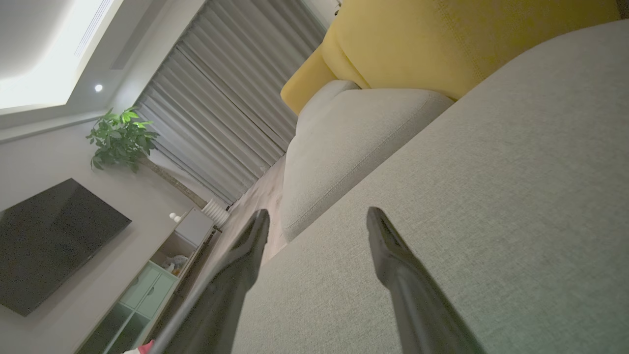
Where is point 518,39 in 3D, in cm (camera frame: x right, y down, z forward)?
(37.3, -28.9, 42.3)

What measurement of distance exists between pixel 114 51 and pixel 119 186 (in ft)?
5.36

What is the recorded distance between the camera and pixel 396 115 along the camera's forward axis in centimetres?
59.5

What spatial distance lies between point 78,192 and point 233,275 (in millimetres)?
3162

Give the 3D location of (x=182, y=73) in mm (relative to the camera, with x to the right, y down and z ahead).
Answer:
(-1810, -1699, 3264)

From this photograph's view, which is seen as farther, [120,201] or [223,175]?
[223,175]

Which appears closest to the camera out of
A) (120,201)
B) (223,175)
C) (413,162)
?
(413,162)

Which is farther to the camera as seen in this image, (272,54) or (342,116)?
(272,54)

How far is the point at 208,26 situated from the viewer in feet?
10.00

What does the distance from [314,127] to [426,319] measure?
1.13 m

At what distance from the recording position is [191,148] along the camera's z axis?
3.71 metres

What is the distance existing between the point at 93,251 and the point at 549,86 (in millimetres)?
2917

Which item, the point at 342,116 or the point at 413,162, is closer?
the point at 413,162

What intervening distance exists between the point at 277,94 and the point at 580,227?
3653 millimetres

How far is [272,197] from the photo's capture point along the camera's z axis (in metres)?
2.42

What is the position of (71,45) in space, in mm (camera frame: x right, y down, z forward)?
(-2501, -1561, 2332)

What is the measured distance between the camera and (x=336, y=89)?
1.71m

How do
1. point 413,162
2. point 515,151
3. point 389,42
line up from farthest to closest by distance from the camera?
1. point 389,42
2. point 413,162
3. point 515,151

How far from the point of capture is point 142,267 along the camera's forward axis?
2073 millimetres

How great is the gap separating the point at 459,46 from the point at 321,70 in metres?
2.29

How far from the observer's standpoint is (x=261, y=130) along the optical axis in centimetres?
363.1

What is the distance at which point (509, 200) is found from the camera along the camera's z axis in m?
0.20

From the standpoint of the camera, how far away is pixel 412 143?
398mm
